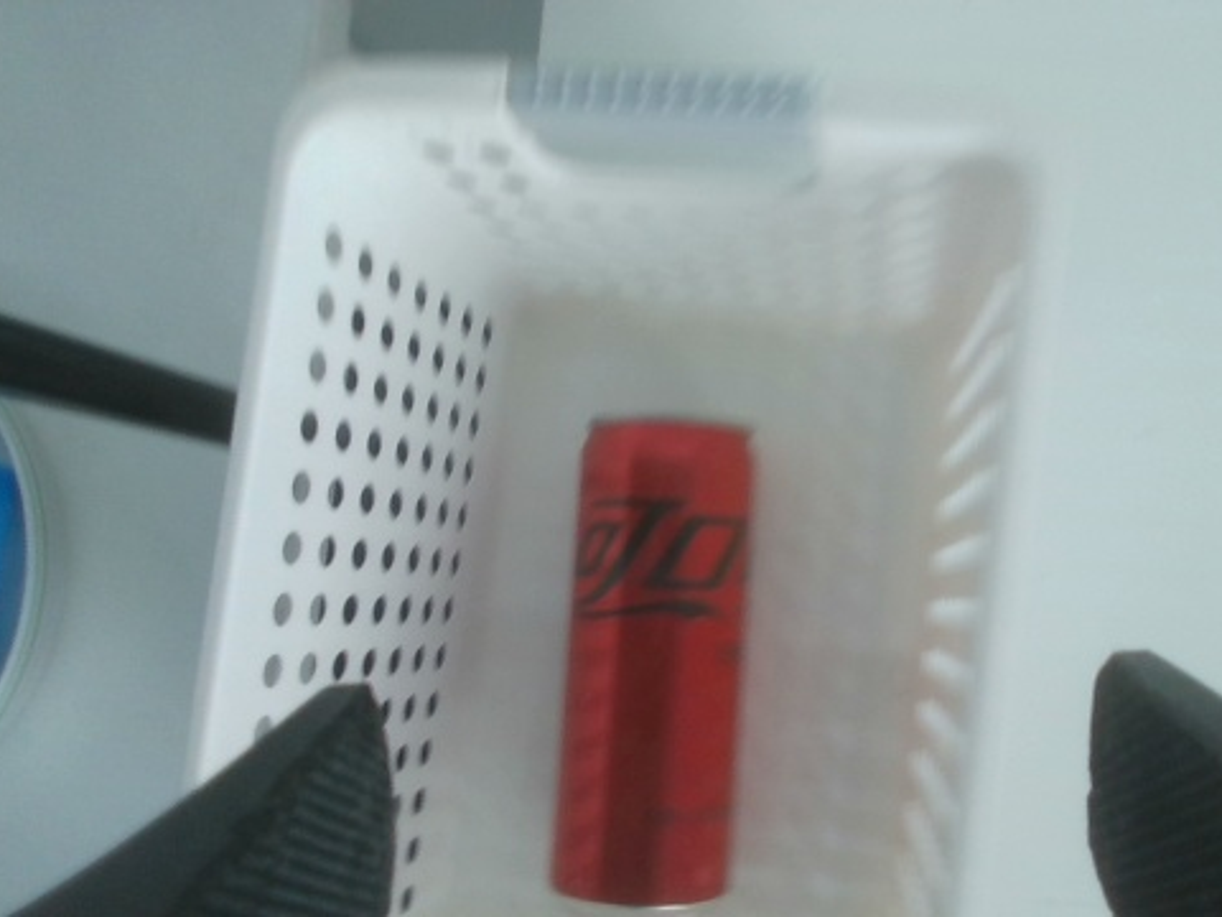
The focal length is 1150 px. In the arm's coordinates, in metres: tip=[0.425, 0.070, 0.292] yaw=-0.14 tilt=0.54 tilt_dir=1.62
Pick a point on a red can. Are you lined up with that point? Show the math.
Red can: at (658, 666)
Going straight down, the gripper lands at: (827, 687)
Offset right in the picture ~ -0.045 m
Offset up in the picture ~ 0.008 m
Picture right, in the arm's axes = (cos(yaw), sin(yaw)) = (cos(-0.14), sin(-0.14)) = (0.990, -0.140)
Picture up, in the arm's axes = (-sin(yaw), cos(yaw)) = (0.140, 0.990)
Move = offset right * picture right + offset up * picture up = -0.045 * (0.990, -0.140) + 0.008 * (0.140, 0.990) = (-0.043, 0.014) m
New position = tip + move = (0.425, 0.070) + (-0.043, 0.014) = (0.382, 0.084) m
Length of the move = sqrt((-0.043)**2 + 0.014**2) = 0.045 m
Lined up (within 0.02 m)? 0.045 >= 0.02, so no
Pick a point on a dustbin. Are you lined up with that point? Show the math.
Dustbin: at (362, 459)
Going straight down, the gripper lands at: (827, 687)
Offset right in the picture ~ -0.115 m
Offset up in the picture ~ 0.063 m
Picture right, in the arm's axes = (cos(yaw), sin(yaw)) = (cos(-0.14), sin(-0.14)) = (0.990, -0.140)
Picture up, in the arm's axes = (-sin(yaw), cos(yaw)) = (0.140, 0.990)
Move = offset right * picture right + offset up * picture up = -0.115 * (0.990, -0.140) + 0.063 * (0.140, 0.990) = (-0.105, 0.078) m
New position = tip + move = (0.425, 0.070) + (-0.105, 0.078) = (0.320, 0.148) m
Length of the move = sqrt((-0.105)**2 + 0.078**2) = 0.131 m
Lined up (within 0.02 m)? 0.131 >= 0.02, so no
